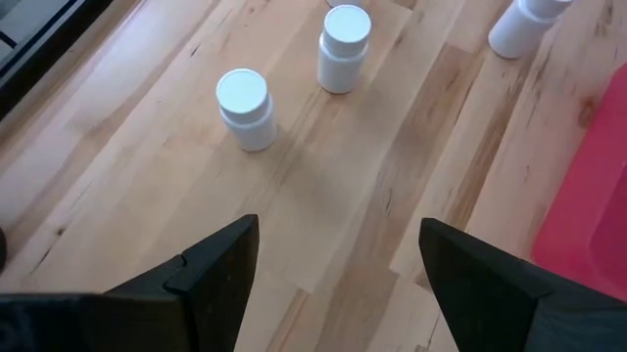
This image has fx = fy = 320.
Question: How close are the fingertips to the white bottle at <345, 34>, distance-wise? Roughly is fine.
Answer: 18 cm

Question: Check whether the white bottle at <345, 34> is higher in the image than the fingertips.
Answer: yes

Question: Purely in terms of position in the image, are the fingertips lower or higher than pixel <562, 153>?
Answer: lower

